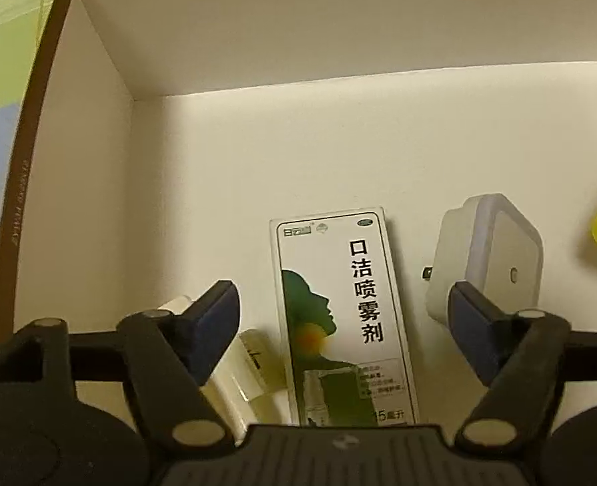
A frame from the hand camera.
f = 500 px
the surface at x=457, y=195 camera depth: 10.6 inches
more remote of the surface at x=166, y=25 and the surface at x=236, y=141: The surface at x=236, y=141
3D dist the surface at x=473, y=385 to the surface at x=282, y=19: 8.5 inches
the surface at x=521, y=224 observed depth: 8.4 inches
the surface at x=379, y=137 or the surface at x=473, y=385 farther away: The surface at x=379, y=137
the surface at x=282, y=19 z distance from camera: 9.6 inches
